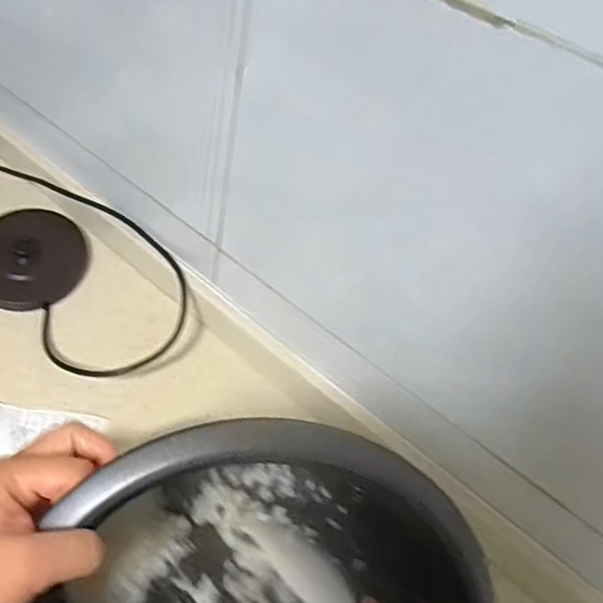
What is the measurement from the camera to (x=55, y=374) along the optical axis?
64.8 centimetres

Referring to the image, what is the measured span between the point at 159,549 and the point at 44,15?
61.0 centimetres

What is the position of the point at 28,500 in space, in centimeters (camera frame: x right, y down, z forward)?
(-12.3, 9.0, 27.5)

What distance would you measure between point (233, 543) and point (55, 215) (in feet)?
1.63

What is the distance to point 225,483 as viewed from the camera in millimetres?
415

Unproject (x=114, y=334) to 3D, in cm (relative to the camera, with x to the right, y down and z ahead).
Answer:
(-20.6, 3.6, 69.3)

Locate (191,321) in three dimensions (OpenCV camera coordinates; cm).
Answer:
(-12.3, 2.2, 70.7)

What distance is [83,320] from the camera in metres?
0.69

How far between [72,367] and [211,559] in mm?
309

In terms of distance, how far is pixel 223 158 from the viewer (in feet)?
1.84

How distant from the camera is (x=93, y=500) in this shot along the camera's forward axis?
0.28m

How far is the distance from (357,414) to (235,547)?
244 mm

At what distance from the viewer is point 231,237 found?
0.62 metres

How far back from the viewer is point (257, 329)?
674mm

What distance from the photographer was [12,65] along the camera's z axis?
0.75 metres

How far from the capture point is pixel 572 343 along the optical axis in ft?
1.52
